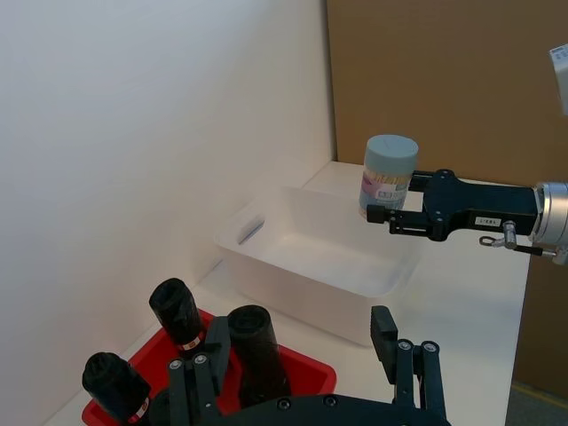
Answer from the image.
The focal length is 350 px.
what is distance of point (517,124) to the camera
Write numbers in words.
seventy centimetres
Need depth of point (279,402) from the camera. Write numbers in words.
thirteen centimetres
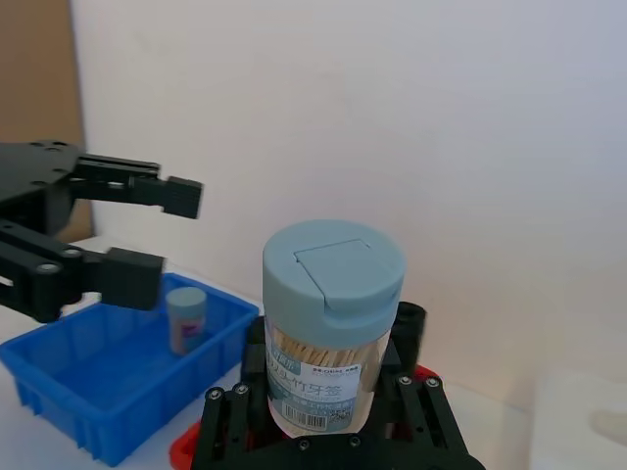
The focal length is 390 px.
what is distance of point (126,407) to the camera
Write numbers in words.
thirty-five centimetres
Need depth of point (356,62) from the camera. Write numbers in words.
forty-seven centimetres
